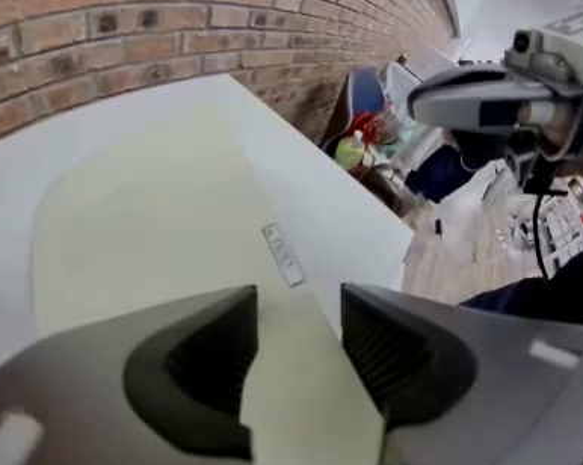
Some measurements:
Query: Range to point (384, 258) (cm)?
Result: 37.9 cm.
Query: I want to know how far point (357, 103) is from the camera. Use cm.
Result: 78.8 cm.
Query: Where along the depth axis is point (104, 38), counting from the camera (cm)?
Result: 22.4 cm.
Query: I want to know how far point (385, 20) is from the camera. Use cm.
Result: 77.2 cm.
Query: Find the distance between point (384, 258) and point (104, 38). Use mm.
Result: 619 mm.
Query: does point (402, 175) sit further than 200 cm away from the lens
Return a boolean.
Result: False
